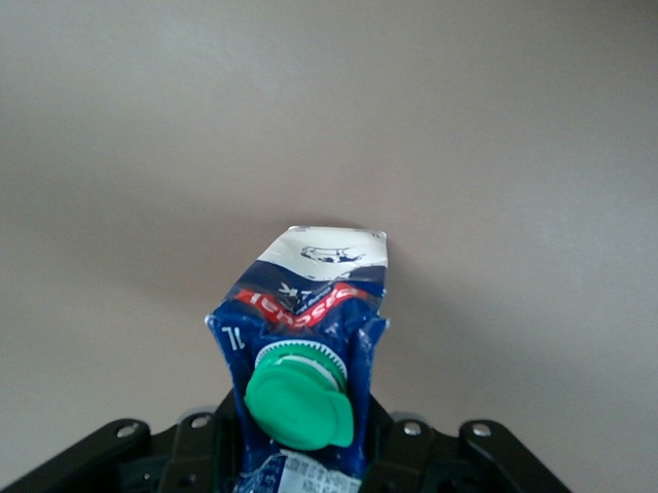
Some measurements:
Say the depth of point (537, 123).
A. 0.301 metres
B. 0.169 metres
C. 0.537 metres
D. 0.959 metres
A. 0.301 metres

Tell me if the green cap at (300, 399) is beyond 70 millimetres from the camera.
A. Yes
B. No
A. Yes

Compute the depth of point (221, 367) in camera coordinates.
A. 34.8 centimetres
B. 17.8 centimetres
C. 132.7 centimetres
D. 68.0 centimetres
A. 34.8 centimetres

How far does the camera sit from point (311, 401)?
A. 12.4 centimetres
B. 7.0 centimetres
A. 12.4 centimetres

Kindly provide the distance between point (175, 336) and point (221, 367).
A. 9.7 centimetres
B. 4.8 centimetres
B. 4.8 centimetres

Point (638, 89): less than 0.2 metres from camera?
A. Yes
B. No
B. No

